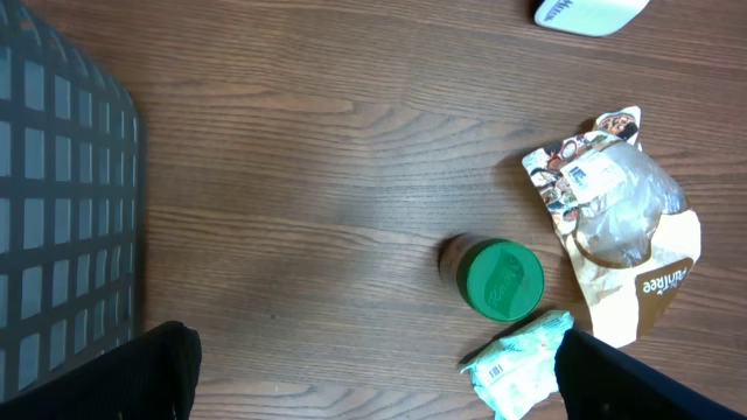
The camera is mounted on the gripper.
Suppose the dark grid basket seen at (x=71, y=121) gets flicked horizontally so it crosses the whole picture before leaving. Does it go right or left? -> Right
A hand reaching in from which edge of the photo is less likely to knock the dark grid basket seen at (x=71, y=121), left or right? -> Right
